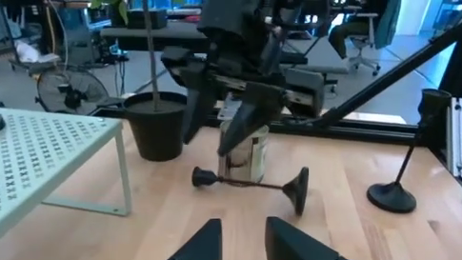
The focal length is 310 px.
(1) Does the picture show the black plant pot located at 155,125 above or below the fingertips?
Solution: above
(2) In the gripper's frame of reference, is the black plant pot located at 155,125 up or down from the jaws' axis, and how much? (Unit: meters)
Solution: 0.043 down
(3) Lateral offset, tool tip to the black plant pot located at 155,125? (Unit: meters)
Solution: 0.105 left
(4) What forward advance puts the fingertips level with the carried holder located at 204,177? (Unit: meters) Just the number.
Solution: 0.358
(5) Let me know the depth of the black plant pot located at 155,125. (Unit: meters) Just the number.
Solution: 0.511
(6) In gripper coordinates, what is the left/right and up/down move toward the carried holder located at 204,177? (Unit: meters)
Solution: 0.024 left, 0.115 down
